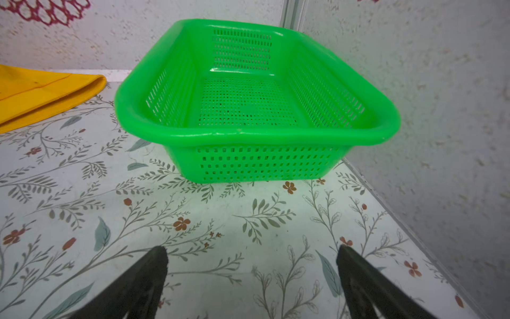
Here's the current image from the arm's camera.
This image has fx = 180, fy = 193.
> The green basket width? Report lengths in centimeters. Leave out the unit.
28.2
